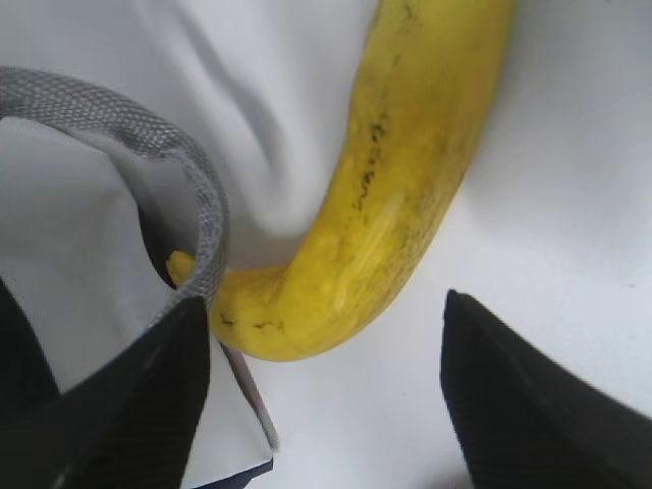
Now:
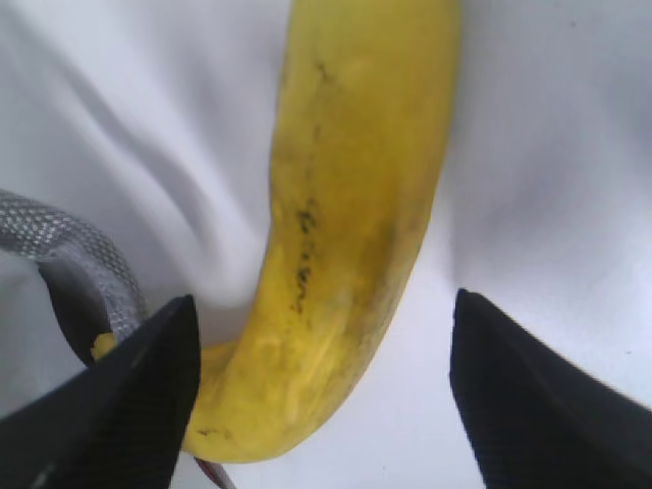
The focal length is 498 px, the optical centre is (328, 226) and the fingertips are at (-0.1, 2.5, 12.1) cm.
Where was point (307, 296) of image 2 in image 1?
[368, 195]
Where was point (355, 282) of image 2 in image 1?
[408, 184]
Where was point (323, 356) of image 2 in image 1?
[373, 249]
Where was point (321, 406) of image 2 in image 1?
[364, 300]
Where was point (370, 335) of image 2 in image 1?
[412, 241]
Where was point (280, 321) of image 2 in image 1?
[342, 219]
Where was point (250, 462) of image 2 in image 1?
[291, 359]
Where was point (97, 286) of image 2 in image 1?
[193, 184]
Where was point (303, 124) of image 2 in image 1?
[386, 52]
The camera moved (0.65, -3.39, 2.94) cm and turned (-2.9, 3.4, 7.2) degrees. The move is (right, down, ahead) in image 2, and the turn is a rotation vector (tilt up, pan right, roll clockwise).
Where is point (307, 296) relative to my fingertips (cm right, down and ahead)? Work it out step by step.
Match in image 1: (368, 195)
Lens distortion: small
Corrected for the turn = (368, 195) rotated by (2.9, -3.4, -7.2) degrees = (333, 167)
Shift in y = 167 - 296 = -129 px
Pixels from centre = 167 - 226 = -59 px
Depth = (focal length * move down - pixels from centre * move ahead) / shift = (498 * (-3.39) - (-59) * 2.94) / (-129) = (-1688.22 - (-173.46)) / (-129) = -1514.76 / (-129) = 11.7 cm
Right of the camera = (x - centre x) * depth / focal length = (307 - 328) * 11.7 / 498 = -0.5 cm
Down from the camera = (y - centre y) * depth / focal length = (296 - 226) * 11.7 / 498 = 1.6 cm
From the fingertips = (right, down, depth) - fingertips = (-0.5, 1.6, 11.7) - (-0.1, 2.5, 12.1) = (-0.4, -0.9, -0.4) cm
If I closed now, would that point be between the fingertips? yes
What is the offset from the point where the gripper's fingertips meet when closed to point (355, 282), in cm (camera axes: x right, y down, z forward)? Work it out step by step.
Match in image 1: (408, 184)
Lens distortion: small
Corrected for the turn = (408, 184) rotated by (2.9, -3.4, -7.2) degrees = (371, 151)
Shift in y = 151 - 282 = -131 px
Pixels from centre = 151 - 226 = -75 px
Depth = (focal length * move down - pixels from centre * move ahead) / shift = (498 * (-3.39) - (-75) * 2.94) / (-131) = (-1688.22 - (-220.5)) / (-131) = -1467.72 / (-131) = 11.2 cm
Right of the camera = (x - centre x) * depth / focal length = (355 - 328) * 11.2 / 498 = 0.6 cm
Down from the camera = (y - centre y) * depth / focal length = (282 - 226) * 11.2 / 498 = 1.3 cm
From the fingertips = (right, down, depth) - fingertips = (0.6, 1.3, 11.2) - (-0.1, 2.5, 12.1) = (0.7, -1.2, -0.9) cm
If I closed now, would that point be between the fingertips? maybe
